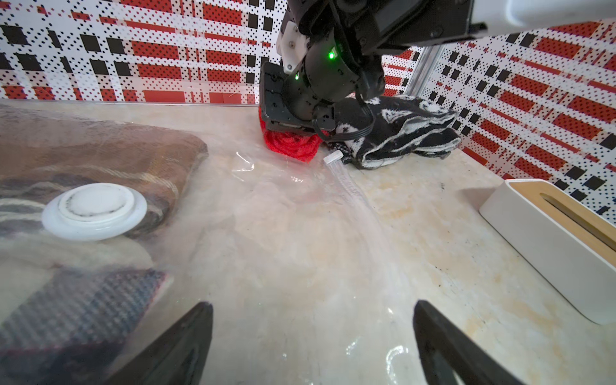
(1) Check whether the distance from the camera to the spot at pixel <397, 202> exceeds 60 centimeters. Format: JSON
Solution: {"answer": false}
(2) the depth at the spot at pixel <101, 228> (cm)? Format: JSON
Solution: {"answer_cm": 14.1}
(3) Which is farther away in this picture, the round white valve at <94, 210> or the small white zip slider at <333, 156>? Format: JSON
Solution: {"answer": "small white zip slider"}
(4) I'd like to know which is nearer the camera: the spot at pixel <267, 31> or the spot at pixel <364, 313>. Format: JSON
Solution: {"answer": "spot at pixel <364, 313>"}
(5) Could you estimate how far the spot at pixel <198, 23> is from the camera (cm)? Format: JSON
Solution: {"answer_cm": 38.8}
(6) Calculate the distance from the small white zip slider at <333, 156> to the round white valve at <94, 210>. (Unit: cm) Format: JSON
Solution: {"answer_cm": 28.4}
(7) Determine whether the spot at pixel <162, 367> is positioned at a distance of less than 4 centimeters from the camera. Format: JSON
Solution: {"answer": false}
